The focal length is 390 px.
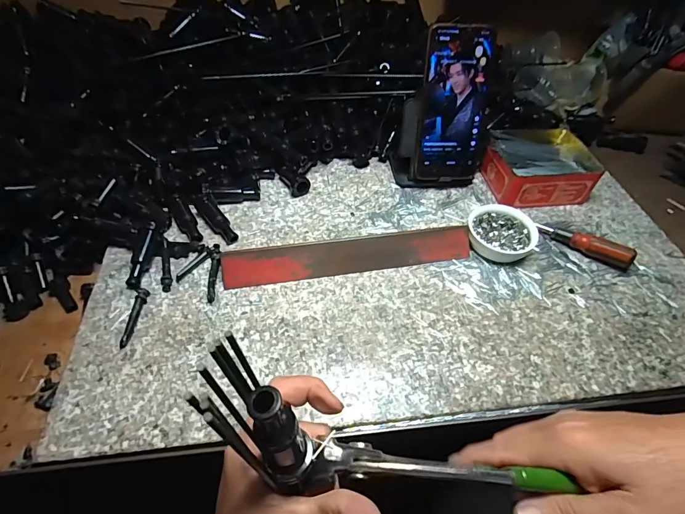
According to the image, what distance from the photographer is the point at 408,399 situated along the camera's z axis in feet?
1.047

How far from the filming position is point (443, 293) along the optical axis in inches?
15.51

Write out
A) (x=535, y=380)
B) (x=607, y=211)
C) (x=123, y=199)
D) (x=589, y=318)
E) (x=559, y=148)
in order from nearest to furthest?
(x=535, y=380) < (x=589, y=318) < (x=123, y=199) < (x=607, y=211) < (x=559, y=148)

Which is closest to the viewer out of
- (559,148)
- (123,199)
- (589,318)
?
(589,318)

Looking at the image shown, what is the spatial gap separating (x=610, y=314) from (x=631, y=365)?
55 millimetres

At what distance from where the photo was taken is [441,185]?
50.6 centimetres

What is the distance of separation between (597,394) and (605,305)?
10.3 centimetres

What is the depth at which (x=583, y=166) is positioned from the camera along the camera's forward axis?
507 mm

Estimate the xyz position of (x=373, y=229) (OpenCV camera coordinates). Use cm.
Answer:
(3.6, -3.2, 45.1)

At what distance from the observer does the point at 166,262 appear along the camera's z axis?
0.392m

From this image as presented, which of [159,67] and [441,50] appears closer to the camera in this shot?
[441,50]

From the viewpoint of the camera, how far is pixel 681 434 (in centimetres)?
19.1

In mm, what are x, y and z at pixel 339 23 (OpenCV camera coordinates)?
(-5, -346, 572)

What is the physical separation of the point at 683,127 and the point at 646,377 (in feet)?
1.888

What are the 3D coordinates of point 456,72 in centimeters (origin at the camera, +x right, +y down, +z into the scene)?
(13.0, -20.9, 43.9)

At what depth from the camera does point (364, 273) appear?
1.328 feet

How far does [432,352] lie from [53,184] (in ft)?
1.411

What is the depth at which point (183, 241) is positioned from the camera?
1.403 feet

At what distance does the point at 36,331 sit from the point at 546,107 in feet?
2.475

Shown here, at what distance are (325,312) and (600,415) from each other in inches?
8.85

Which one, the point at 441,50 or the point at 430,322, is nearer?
the point at 430,322

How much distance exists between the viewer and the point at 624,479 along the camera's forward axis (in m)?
0.187
